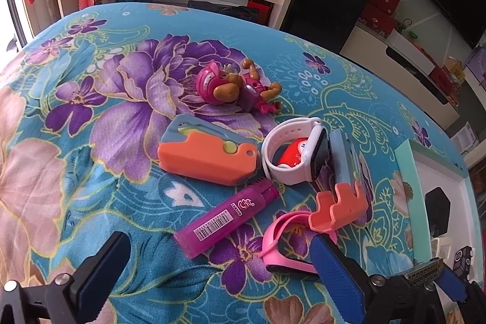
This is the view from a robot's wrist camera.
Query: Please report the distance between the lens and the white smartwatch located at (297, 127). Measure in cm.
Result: 17.2
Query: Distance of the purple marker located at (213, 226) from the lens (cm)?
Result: 13.4
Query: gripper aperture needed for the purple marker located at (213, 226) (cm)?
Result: 1.9
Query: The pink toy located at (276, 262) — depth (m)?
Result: 0.122
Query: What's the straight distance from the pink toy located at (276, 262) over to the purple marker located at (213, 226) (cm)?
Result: 4.6
